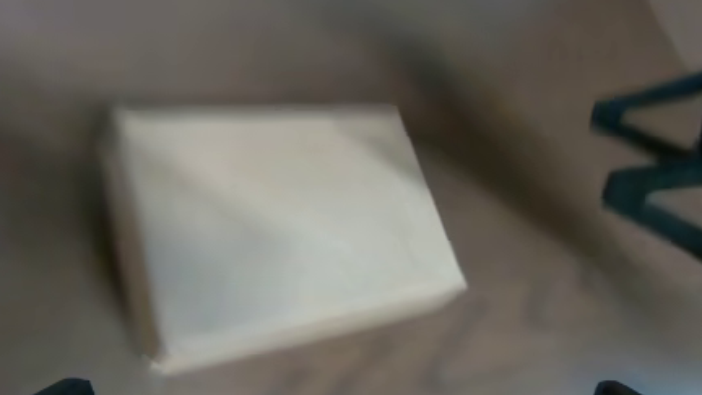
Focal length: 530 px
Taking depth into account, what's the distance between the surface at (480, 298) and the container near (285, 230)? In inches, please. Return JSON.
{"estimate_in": 9.9}
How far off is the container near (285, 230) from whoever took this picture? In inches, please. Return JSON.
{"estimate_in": 12.2}
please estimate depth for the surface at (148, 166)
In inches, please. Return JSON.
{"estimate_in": 11.4}
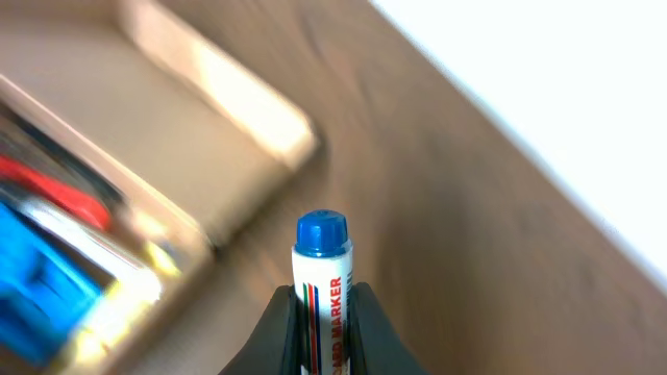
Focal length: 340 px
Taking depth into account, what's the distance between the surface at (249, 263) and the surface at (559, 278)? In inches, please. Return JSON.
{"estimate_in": 13.2}
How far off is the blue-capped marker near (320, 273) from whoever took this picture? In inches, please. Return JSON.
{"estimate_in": 2.9}
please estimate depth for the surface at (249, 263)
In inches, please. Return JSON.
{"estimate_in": 11.1}
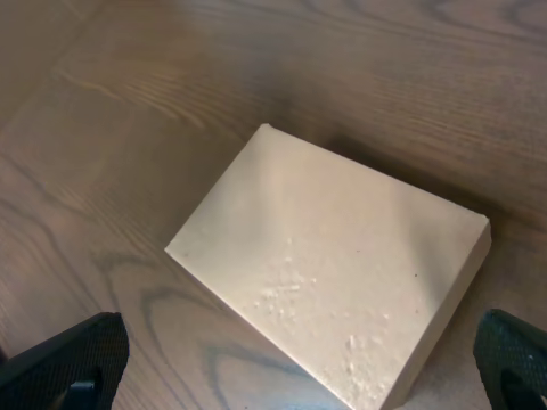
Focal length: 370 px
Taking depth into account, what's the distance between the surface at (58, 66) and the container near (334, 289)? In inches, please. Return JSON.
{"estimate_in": 32.3}
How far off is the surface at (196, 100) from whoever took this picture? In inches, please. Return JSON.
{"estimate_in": 21.4}
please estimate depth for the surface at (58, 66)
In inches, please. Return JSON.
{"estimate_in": 31.3}
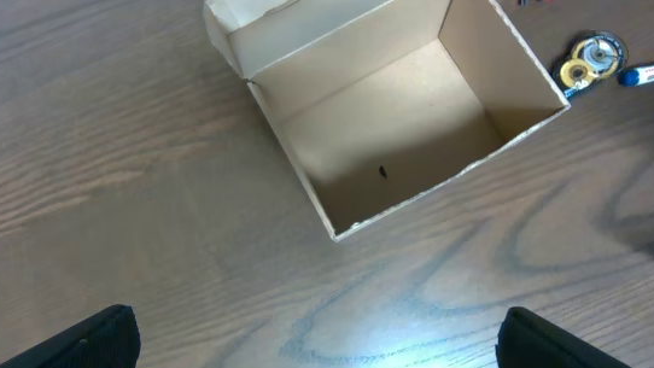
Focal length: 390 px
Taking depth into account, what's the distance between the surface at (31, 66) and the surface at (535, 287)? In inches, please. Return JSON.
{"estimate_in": 22.1}
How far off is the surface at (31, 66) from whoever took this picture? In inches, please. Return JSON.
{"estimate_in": 16.6}
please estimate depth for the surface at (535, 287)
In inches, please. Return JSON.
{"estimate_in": 13.8}
